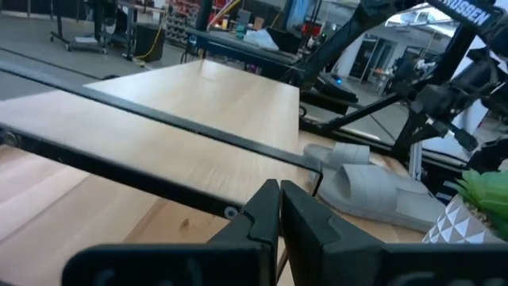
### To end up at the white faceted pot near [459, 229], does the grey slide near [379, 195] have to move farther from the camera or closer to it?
closer

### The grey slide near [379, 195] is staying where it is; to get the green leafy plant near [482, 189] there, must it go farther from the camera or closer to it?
farther

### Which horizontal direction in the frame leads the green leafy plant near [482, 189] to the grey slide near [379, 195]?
left

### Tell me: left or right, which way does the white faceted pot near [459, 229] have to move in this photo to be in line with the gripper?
left

